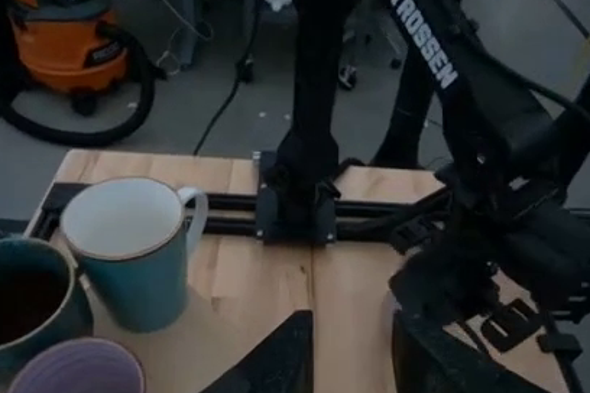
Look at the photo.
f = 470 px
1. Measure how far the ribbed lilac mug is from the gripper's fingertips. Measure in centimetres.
30.2 centimeters
